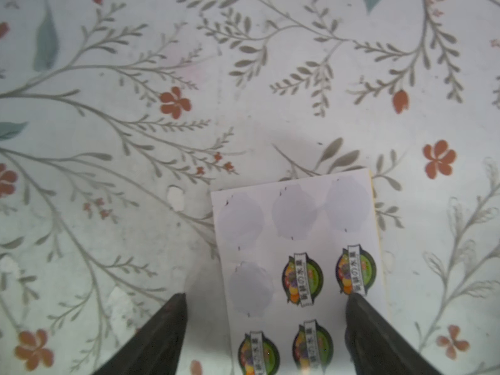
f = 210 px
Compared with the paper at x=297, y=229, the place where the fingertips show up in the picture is lower.
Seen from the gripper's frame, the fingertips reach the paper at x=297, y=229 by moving 11 millimetres right, 30 millimetres up and 12 millimetres forward.
